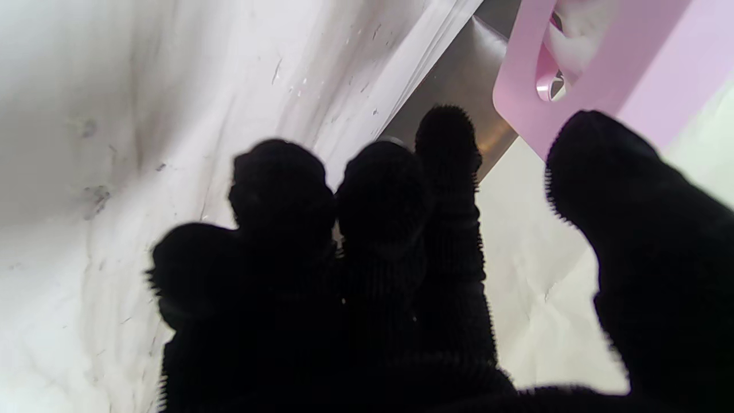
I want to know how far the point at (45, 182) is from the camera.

Looks like 11.8 cm.

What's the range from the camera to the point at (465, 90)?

The camera is 53.1 cm from the point at (465, 90).

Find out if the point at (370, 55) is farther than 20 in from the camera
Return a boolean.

false

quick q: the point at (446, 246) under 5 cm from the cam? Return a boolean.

false

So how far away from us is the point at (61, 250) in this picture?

14.4 cm from the camera.

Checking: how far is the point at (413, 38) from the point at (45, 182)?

I'd say 35.6 cm.

